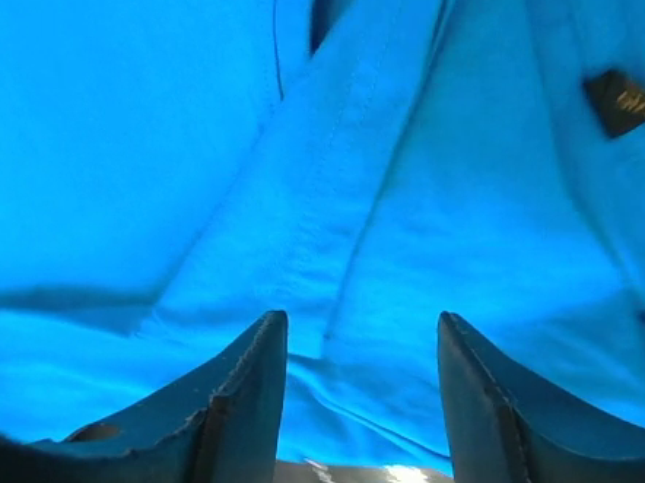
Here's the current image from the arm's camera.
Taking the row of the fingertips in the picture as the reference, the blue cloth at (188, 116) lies above it.
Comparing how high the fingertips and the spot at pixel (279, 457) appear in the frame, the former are higher.
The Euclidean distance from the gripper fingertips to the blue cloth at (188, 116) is 10.1cm.
